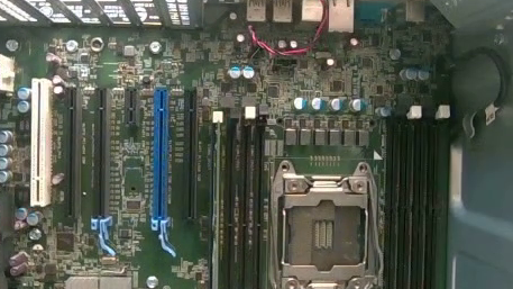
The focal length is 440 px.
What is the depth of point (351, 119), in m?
0.319
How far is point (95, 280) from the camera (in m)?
0.309
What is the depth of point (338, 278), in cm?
31.5
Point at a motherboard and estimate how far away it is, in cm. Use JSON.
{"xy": [185, 166], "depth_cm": 31.0}
